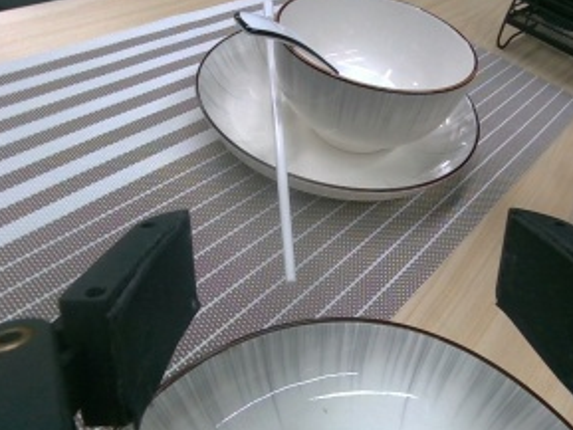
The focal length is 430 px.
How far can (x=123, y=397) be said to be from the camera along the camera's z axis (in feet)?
0.225

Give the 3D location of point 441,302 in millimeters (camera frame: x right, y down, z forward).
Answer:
(79, 45, 217)

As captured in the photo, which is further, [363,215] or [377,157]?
[377,157]

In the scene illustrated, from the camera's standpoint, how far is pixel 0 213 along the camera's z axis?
0.724 ft

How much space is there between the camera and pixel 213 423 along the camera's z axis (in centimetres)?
14.6

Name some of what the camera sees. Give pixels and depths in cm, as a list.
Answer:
- plate [351,407]: 16.1 cm

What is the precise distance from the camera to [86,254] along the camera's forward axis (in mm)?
211

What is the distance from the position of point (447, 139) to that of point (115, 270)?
0.252m

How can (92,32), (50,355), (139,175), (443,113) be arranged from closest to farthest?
(50,355) < (443,113) < (139,175) < (92,32)

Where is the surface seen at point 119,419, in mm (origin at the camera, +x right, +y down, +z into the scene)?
(-26, 32, 69)

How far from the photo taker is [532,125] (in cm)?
33.4

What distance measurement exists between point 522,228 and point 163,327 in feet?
0.247

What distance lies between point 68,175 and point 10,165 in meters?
0.032

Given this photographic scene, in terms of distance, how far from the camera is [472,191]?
0.275 meters

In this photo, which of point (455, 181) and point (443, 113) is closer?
point (443, 113)

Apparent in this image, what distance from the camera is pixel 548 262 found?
80 mm

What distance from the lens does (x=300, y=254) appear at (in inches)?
8.90

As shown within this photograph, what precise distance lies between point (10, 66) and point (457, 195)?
0.312 metres
